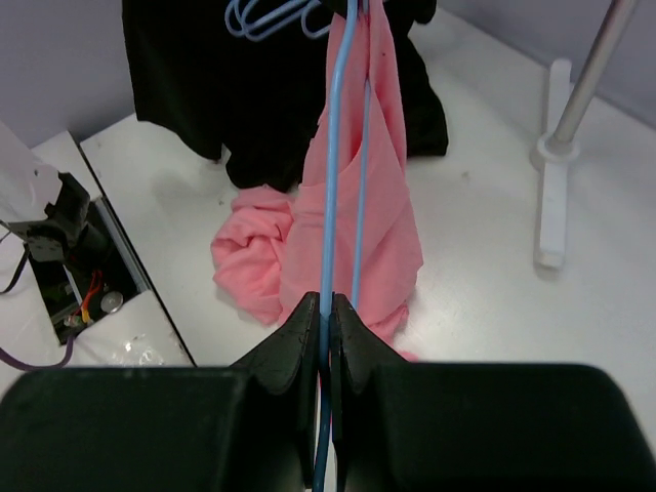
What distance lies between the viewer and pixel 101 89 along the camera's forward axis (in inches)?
27.31

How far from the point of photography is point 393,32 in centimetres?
61.7

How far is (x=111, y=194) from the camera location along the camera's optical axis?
0.634 m

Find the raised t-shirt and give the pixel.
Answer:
(379, 227)

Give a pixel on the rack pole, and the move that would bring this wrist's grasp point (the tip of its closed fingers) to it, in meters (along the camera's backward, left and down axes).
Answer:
[600,52], offset (-0.274, -0.292, -0.224)

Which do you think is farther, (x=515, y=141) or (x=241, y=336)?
(x=515, y=141)

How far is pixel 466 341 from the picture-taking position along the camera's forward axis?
46.3 centimetres

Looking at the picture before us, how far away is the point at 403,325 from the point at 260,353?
0.413 metres

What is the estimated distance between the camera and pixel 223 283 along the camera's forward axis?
503 mm

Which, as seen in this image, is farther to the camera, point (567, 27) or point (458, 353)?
point (567, 27)

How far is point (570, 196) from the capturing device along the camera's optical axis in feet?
1.773

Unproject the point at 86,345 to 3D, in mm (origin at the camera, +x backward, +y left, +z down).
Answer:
(-509, 303, 129)

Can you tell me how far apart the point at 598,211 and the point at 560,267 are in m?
0.104

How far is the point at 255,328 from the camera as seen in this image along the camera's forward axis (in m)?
0.499

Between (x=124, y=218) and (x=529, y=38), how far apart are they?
0.732m

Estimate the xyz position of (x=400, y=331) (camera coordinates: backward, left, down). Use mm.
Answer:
(-478, -90, 103)

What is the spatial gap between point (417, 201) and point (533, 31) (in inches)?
15.47

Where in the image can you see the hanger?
[331,154]

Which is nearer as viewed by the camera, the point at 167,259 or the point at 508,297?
the point at 508,297

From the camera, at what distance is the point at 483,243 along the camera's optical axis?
1.709 ft
